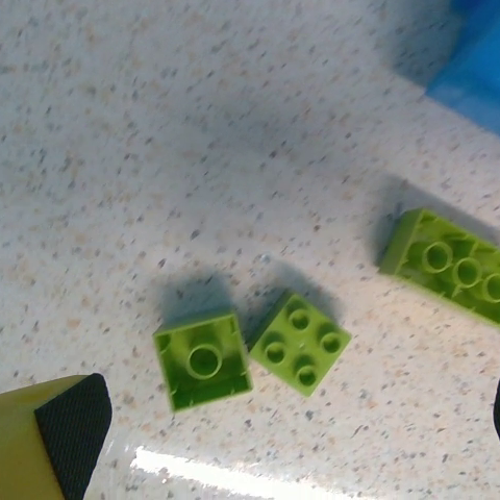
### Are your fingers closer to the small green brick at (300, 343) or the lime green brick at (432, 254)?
small green brick

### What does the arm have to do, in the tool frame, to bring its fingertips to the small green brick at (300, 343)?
1 mm to the left / 36 mm down / 62 mm forward

